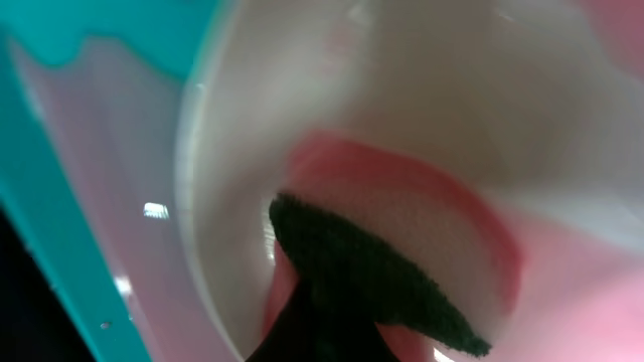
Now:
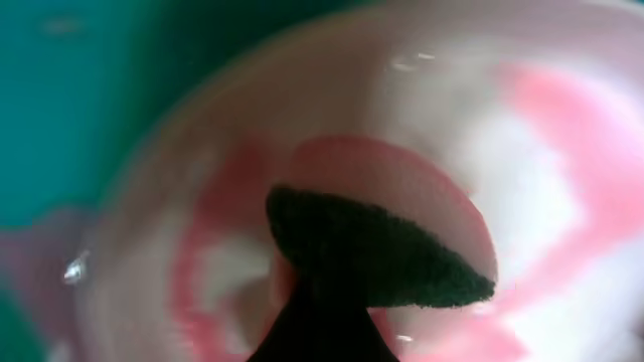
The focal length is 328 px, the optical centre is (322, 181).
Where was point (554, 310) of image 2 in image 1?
out of view
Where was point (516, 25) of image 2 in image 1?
out of view
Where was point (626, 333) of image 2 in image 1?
out of view
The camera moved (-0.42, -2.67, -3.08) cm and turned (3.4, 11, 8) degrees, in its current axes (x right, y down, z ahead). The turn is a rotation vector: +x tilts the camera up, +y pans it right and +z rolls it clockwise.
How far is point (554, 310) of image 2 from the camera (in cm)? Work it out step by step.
Same point in image 1: out of view, so can't triangulate
Depth ≈ 11.2 cm
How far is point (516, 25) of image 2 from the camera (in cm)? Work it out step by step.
Same point in image 1: out of view, so can't triangulate
Depth ≈ 7.8 cm
